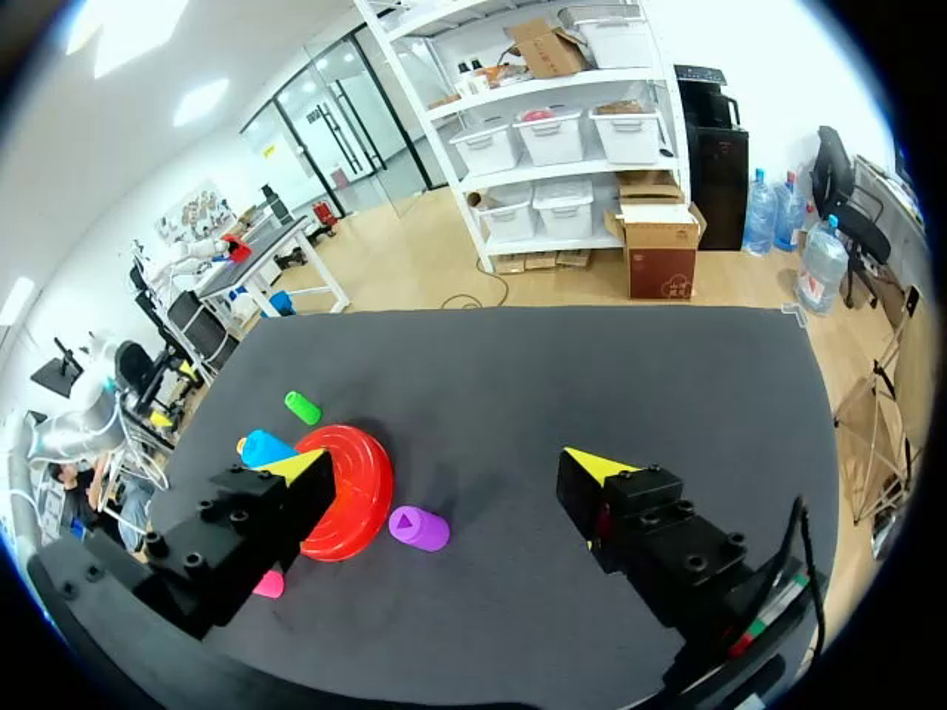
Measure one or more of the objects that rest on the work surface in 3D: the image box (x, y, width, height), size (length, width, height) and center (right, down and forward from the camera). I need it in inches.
- purple plastic cylinder: [389, 506, 61, 46]; [1.3, 1.3, 2.1]; [-1.6, 6.0, 9.4] in

